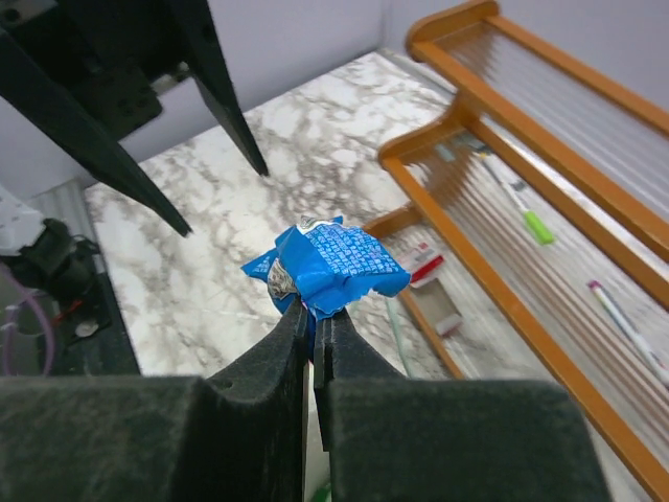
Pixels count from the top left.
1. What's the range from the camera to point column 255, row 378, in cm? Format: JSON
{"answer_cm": 7.6}
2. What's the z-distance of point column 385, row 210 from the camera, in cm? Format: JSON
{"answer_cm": 67.3}
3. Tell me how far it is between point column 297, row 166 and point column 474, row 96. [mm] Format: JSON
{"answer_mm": 451}
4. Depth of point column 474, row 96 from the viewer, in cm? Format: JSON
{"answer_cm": 35.5}
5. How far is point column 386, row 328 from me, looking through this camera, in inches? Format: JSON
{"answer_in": 21.8}
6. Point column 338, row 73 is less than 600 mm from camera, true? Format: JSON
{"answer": false}
